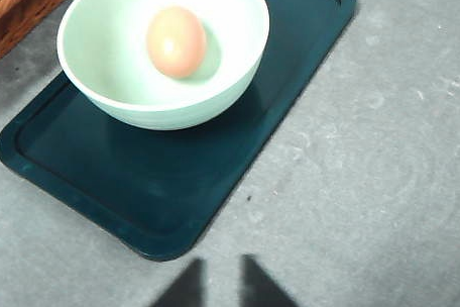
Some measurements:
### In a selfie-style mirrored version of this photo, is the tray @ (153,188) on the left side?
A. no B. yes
A

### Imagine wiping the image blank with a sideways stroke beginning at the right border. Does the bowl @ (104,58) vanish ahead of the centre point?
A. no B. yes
A

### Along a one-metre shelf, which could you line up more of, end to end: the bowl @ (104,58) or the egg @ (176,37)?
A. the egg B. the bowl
A

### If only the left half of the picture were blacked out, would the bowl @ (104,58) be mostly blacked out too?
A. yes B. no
A

